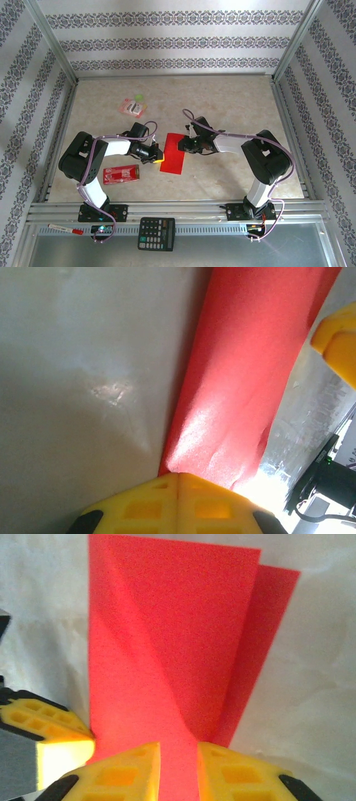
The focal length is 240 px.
What's the depth of the spot at pixel (199, 496) in this frame in mm? Digits only.
72

What's the depth of the paper at (253, 371) in this frame in mm? Digits only.
104

What's the depth of the spot at pixel (315, 298) in this frame in mm? Digits only.
126

What's the depth of the spot at pixel (291, 407) in this frame in mm? Digits only.
179

What's the depth of the spot at pixel (235, 326) in this frame in mm? Digits only.
81

What's the depth of the spot at pixel (347, 451) in this frame in mm? Digits only.
669

